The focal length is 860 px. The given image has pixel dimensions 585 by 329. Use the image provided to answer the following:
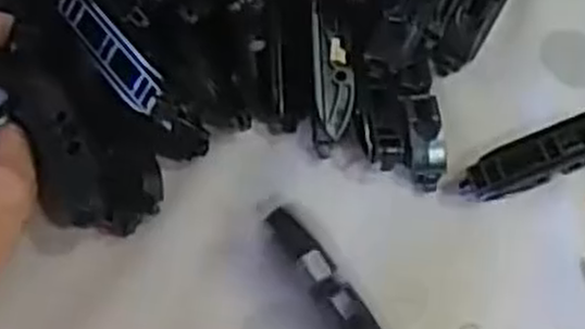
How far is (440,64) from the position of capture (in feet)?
1.326

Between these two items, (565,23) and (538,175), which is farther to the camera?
(565,23)

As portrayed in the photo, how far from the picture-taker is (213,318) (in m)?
0.368

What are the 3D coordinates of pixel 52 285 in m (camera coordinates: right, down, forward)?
(-0.102, 0.052, 0.379)

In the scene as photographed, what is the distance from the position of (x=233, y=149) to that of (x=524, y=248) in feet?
0.451

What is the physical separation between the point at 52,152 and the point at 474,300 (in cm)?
18.7

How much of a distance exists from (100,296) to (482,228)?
16.8 cm

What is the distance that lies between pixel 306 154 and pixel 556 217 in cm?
11.5

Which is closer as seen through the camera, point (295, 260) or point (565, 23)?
point (295, 260)

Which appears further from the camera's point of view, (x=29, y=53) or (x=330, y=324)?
(x=29, y=53)

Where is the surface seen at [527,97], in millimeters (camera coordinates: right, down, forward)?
(111, -32, 397)

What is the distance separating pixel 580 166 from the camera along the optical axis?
37.3cm

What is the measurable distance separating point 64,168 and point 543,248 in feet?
0.668

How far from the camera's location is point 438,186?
14.98 inches

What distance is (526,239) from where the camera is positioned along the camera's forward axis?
1.187 feet

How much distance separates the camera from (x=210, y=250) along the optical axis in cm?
37.9

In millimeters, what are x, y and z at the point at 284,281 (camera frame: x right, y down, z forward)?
(-3, 50, 363)

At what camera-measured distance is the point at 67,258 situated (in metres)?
0.384

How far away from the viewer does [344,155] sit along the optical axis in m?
0.391

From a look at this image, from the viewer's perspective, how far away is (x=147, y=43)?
37.4 centimetres

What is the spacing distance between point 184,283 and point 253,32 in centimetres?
11.4
